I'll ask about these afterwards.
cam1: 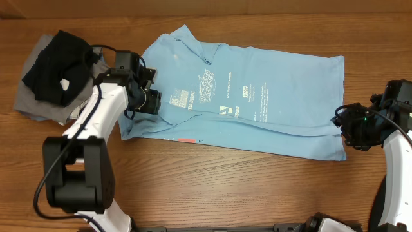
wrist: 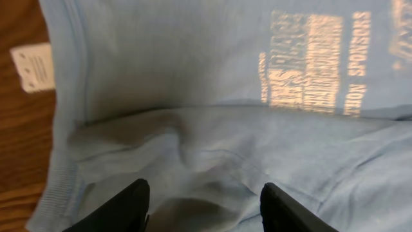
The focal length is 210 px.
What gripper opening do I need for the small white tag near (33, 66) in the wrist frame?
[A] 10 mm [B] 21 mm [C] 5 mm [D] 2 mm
B
